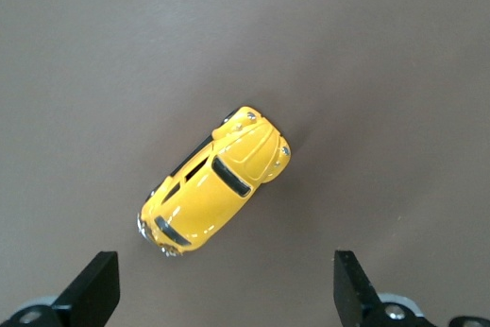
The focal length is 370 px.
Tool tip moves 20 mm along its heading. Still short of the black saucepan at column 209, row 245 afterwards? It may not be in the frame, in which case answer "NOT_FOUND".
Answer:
NOT_FOUND
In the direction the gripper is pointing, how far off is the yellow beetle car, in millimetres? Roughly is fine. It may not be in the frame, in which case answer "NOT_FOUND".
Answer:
42 mm more.
